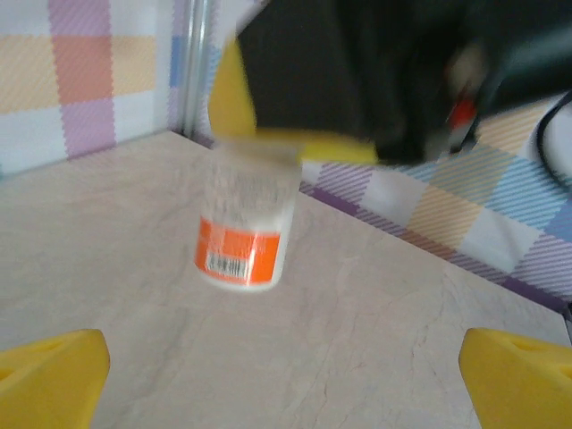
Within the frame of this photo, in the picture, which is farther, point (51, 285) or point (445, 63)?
point (51, 285)

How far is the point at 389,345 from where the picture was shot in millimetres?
365

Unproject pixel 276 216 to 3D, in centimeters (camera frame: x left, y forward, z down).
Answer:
(0.2, 15.5, 0.0)

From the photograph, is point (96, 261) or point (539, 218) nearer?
point (96, 261)

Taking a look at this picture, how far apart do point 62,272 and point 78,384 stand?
0.316 metres

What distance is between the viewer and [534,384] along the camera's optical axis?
0.066m

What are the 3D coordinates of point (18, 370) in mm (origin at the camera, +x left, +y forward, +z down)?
(50, 66, 29)

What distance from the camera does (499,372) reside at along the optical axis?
0.076 meters

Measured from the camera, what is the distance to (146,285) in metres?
0.357

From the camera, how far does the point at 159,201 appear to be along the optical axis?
48.2 cm

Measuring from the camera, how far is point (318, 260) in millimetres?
456

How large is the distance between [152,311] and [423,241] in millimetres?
459

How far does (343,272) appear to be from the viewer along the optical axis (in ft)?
1.472

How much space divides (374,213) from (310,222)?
157 millimetres

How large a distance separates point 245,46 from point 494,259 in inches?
22.88

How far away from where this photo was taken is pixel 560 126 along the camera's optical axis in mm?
458

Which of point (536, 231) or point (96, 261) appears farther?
point (536, 231)
